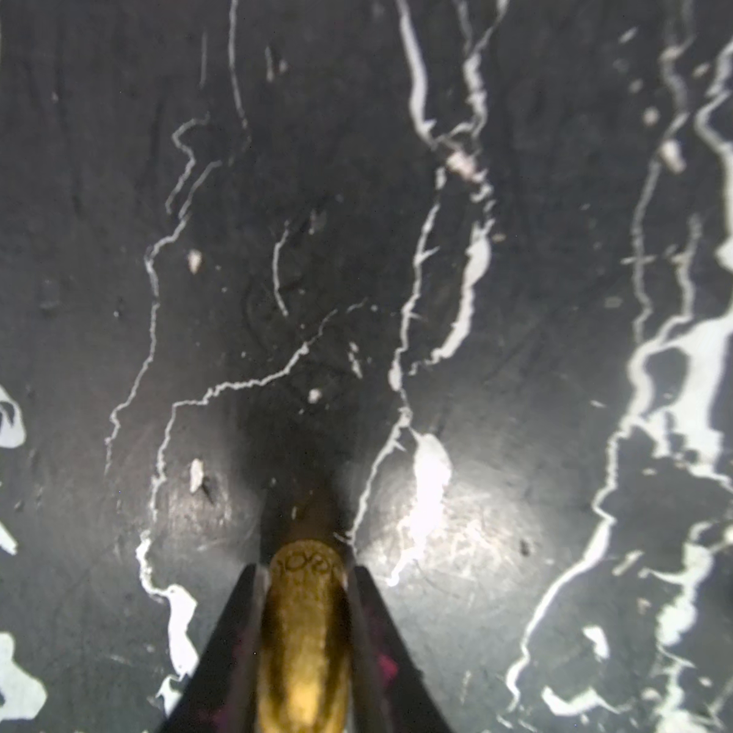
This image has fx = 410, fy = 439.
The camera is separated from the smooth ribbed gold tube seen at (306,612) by 8 centimeters.
